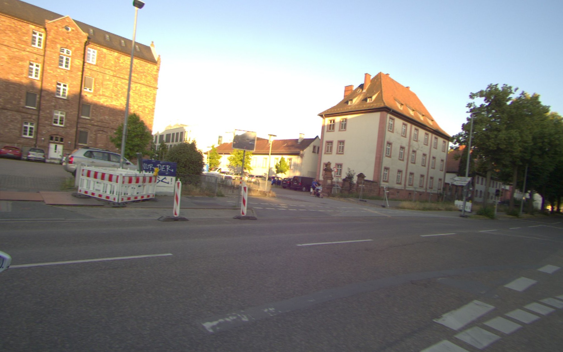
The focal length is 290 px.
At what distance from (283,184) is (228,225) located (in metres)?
32.9

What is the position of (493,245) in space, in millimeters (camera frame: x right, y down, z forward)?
(7728, 2156, 10591)

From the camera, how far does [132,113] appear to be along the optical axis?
46.1 m

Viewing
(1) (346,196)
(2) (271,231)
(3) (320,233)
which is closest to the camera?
(2) (271,231)

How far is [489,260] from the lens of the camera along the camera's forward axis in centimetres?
769

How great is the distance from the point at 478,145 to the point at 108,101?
160ft

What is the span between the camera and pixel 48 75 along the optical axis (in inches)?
1527

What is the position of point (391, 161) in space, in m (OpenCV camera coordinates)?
(15.09, -2.99, 39.99)

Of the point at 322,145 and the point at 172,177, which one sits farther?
the point at 322,145

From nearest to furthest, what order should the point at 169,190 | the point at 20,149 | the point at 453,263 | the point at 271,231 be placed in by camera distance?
the point at 453,263 < the point at 271,231 < the point at 169,190 < the point at 20,149

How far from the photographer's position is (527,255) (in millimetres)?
9044

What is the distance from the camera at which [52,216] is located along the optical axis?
762 cm

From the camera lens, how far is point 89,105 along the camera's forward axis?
140 ft

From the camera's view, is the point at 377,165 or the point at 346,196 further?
the point at 377,165

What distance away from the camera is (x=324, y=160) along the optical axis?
45024 mm

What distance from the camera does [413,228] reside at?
42.3 feet

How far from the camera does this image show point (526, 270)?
22.9 ft

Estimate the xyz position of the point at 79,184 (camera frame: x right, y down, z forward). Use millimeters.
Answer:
(-8839, 44, 12544)

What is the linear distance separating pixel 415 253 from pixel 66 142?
47879mm

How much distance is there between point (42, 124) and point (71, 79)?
7.12 metres

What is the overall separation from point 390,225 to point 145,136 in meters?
37.6

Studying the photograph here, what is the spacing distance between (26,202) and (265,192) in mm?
15891

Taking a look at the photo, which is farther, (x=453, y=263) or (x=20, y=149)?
(x=20, y=149)
